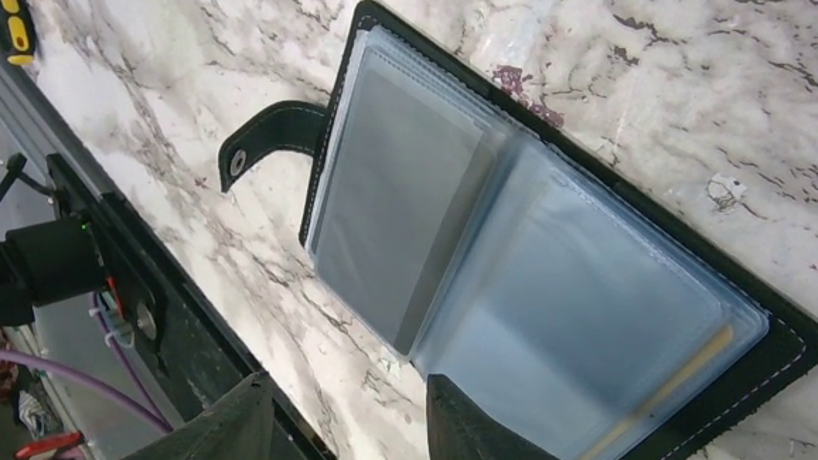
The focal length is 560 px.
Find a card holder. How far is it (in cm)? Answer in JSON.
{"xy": [514, 269], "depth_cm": 15.7}
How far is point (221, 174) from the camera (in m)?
0.190
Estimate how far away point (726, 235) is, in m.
0.124
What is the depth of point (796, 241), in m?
0.115
